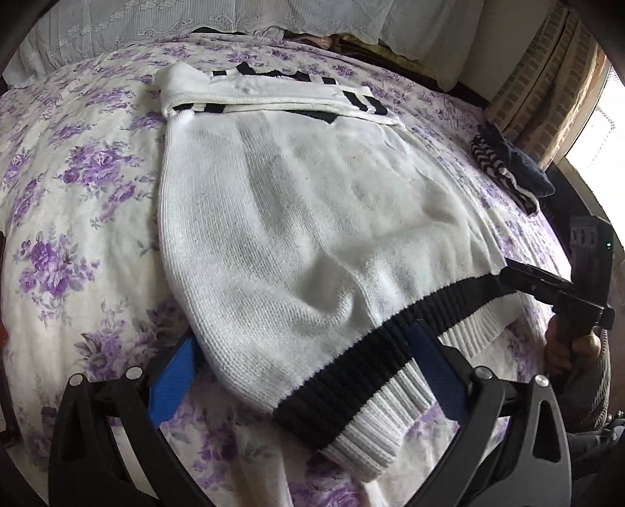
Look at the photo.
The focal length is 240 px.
the surface at (279,422) distance to camera: 3.2in
the surface at (177,249) distance from viewpoint: 4.6in
measured depth of the surface at (286,370): 3.7in
viewer distance to the surface at (411,320): 4.7in
farther from camera (the surface at (400,226) vs the surface at (387,434)): The surface at (400,226)
the surface at (336,462) range from camera: 3.0in
